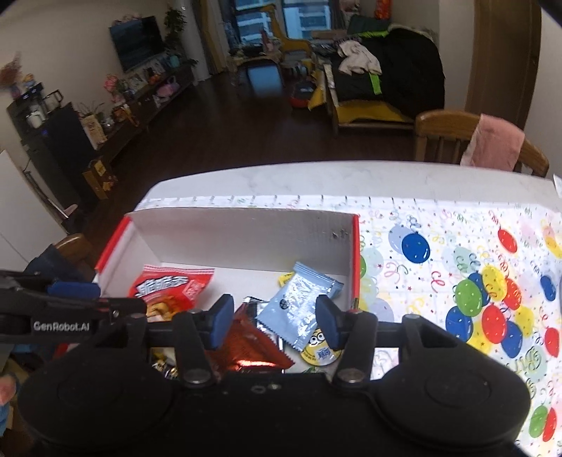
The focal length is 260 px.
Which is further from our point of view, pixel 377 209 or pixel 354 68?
pixel 354 68

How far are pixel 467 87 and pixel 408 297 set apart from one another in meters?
2.107

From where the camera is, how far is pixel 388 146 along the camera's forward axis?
1676 mm

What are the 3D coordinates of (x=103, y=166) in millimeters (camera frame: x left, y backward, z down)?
(1487, -1846, -630)

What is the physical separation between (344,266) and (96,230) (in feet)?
6.551

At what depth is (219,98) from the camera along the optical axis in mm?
2945

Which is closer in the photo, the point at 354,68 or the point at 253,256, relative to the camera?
the point at 253,256

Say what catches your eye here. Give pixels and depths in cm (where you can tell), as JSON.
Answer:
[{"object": "balloon-print cloth", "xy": [457, 281], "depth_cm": 28.0}, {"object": "light blue packet", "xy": [299, 306], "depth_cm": 26.9}, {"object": "red-brown foil packet", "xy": [253, 346], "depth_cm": 20.9}, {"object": "yellow minion sweet", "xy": [317, 352], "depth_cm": 25.3}, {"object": "white table", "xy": [316, 179], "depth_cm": 44.8}, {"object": "pink cloth", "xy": [492, 141]}]

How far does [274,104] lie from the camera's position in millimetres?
2492

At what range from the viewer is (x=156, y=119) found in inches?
115.43

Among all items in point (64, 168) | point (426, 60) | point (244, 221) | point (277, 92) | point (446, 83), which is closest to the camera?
point (244, 221)

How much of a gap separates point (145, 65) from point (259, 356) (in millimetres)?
4021

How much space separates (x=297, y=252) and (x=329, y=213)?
0.239 ft

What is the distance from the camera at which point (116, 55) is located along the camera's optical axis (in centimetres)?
216.3

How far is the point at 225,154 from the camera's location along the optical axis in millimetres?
1950

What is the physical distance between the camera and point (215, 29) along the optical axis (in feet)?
10.969

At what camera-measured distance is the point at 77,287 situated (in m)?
0.186

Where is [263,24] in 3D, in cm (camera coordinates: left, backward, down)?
(21.2, -332.4, -363.8)
